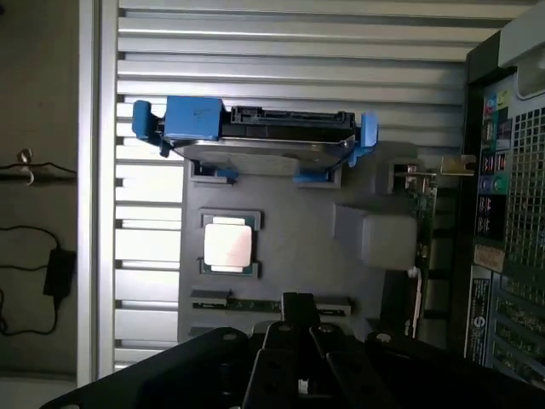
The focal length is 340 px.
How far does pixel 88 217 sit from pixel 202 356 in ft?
0.918

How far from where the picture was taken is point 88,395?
0.242 feet

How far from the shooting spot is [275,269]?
0.314 meters

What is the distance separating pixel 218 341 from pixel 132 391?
2.9cm

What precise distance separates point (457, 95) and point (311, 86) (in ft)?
0.452

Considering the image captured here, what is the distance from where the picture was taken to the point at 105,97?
32.0 centimetres

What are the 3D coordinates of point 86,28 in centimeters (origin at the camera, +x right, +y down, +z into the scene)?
(-17.8, -17.3, 31.8)

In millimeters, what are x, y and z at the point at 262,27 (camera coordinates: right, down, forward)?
(-9, -170, 313)

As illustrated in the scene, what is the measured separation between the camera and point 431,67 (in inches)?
12.29

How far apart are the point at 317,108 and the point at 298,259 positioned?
0.143 m

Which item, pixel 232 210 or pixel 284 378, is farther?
pixel 232 210

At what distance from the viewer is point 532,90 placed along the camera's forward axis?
0.237 metres

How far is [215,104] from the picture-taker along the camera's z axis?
6.23 inches

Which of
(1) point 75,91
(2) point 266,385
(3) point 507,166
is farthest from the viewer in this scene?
(1) point 75,91

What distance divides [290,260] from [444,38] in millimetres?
252

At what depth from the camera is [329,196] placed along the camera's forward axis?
0.311 meters

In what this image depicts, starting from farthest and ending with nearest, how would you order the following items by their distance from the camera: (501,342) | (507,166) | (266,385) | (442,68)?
(442,68)
(501,342)
(507,166)
(266,385)

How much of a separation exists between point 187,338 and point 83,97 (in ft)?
0.826

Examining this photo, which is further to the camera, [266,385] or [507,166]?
[507,166]

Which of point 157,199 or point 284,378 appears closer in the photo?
point 284,378

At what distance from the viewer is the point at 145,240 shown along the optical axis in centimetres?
32.4

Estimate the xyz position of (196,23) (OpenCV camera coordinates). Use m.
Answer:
(-0.072, -0.176, 0.315)

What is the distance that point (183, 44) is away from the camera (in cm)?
31.7
